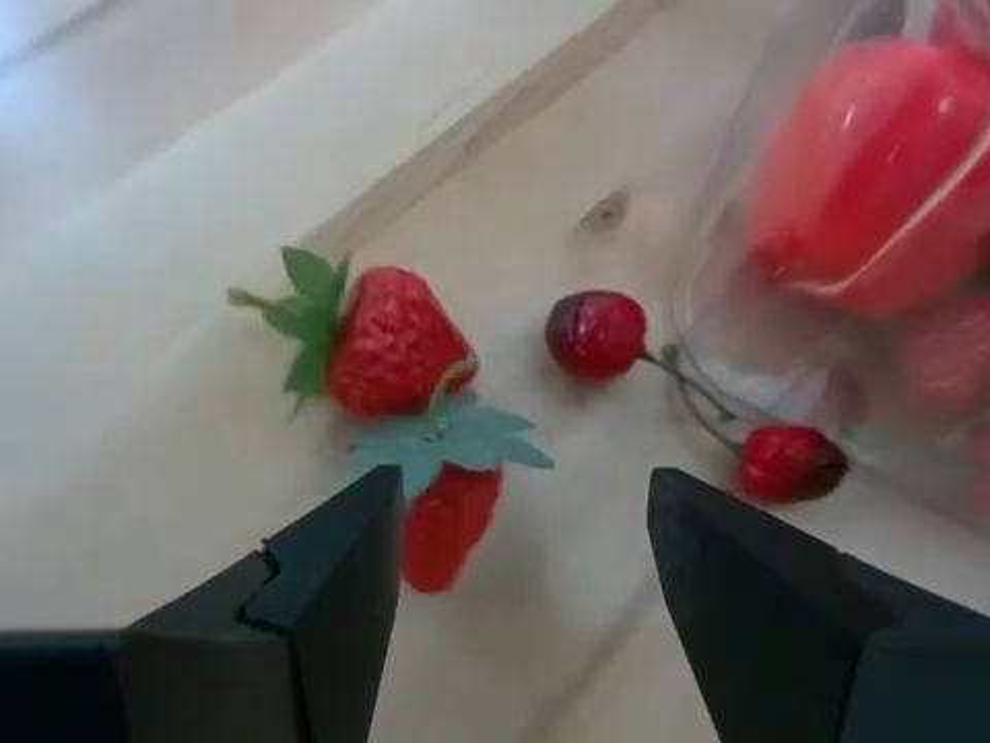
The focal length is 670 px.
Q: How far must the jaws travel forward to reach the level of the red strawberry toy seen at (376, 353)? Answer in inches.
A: About 1.3 in.
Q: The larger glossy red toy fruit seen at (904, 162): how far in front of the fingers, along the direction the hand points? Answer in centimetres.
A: About 4.7 cm.
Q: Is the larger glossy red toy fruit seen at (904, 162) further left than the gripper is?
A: No.
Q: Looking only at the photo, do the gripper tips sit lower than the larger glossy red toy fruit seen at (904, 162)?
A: Yes.
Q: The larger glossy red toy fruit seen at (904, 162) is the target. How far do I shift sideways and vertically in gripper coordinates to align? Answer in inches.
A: 3.1 in to the right, then 2.0 in up.
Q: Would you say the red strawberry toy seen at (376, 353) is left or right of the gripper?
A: Left.
